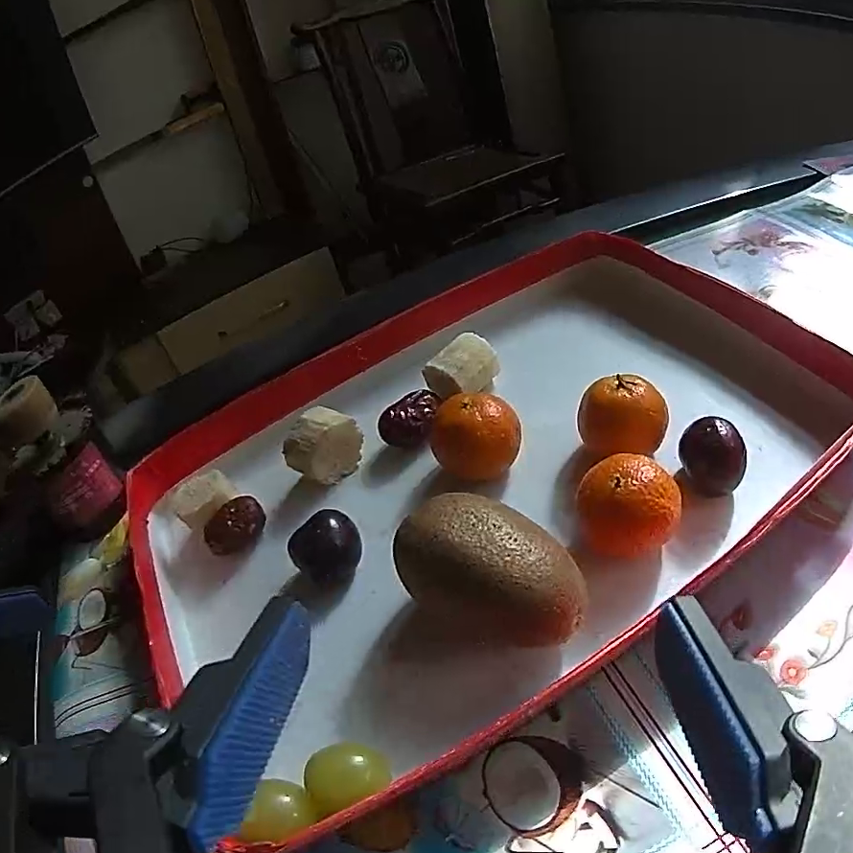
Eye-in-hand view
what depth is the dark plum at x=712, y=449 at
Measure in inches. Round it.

Estimated at 8 in.

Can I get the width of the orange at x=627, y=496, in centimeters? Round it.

Around 3 cm, I'd say.

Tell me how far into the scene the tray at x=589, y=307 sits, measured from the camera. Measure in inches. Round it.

Depth: 12 in.

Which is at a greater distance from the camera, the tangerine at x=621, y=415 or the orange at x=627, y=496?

The tangerine is farther.

